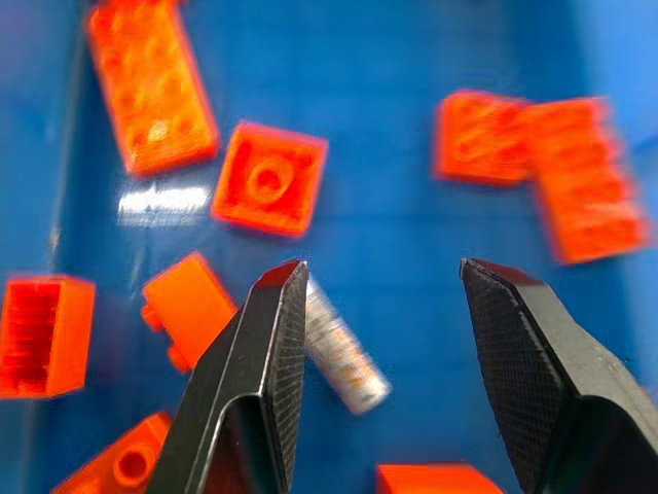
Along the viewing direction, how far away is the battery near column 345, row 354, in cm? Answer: 13 centimeters.
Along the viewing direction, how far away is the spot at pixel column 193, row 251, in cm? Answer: 14 centimeters.
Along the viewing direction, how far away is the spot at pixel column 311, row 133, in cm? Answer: 16 centimeters.
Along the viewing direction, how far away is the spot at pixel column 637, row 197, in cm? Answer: 15 centimeters.
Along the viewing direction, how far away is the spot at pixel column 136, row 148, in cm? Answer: 14 centimeters.
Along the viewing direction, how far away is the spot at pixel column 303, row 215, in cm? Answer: 14 centimeters.
